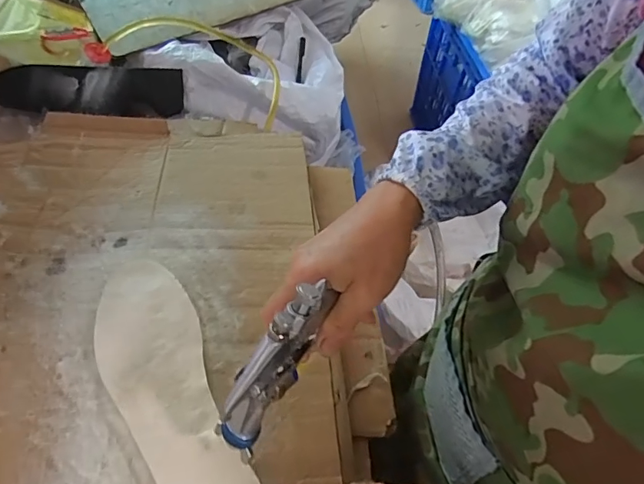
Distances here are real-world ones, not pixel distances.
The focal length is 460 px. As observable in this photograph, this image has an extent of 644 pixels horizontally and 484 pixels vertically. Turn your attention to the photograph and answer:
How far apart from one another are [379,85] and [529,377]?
1984 millimetres

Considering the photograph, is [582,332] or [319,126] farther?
[319,126]

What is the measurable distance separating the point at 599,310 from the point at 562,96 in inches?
7.20

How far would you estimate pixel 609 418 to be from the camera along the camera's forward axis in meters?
0.222

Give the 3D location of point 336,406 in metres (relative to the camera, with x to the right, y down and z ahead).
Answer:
(0.008, 0.144, 0.429)

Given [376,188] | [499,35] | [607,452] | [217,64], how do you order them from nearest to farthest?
1. [607,452]
2. [376,188]
3. [217,64]
4. [499,35]

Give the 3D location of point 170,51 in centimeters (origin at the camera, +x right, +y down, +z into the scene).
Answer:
(-26.9, -33.5, 76.1)

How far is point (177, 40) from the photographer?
78.5 centimetres

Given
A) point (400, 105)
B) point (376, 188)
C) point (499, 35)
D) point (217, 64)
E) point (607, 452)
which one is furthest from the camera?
point (400, 105)

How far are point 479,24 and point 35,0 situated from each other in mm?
1176

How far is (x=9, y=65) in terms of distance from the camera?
0.634m

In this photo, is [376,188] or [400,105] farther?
[400,105]

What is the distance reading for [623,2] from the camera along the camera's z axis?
287 millimetres

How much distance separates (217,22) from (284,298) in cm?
72.2

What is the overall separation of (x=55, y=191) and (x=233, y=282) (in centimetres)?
27.1

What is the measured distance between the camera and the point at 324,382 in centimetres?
44.0

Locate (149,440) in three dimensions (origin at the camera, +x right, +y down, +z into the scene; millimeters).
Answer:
(-142, 159, 371)

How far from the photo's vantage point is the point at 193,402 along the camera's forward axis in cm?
39.6

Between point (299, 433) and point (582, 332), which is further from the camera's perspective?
point (299, 433)

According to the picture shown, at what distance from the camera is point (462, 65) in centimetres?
148.0

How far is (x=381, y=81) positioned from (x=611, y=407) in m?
2.039

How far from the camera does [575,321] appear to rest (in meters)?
0.249

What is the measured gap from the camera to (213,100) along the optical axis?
2.511 feet
